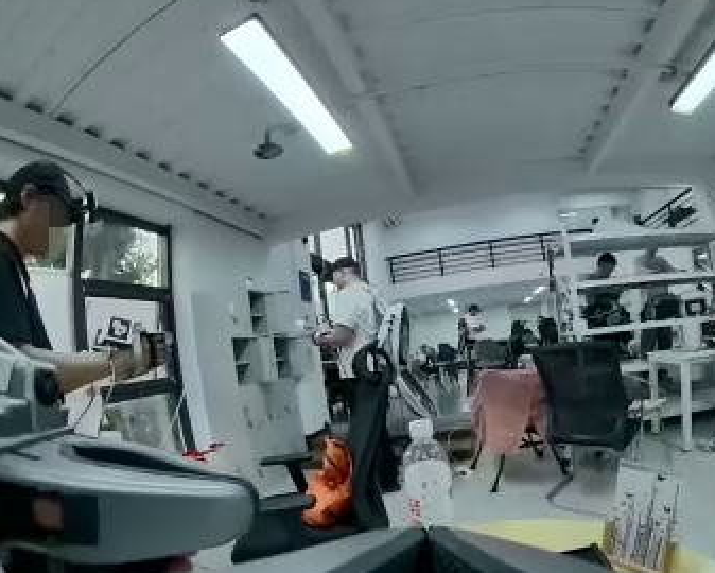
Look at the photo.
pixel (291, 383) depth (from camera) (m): 3.35
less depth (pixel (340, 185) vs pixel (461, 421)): pixel (461, 421)
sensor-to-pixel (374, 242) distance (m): 5.26
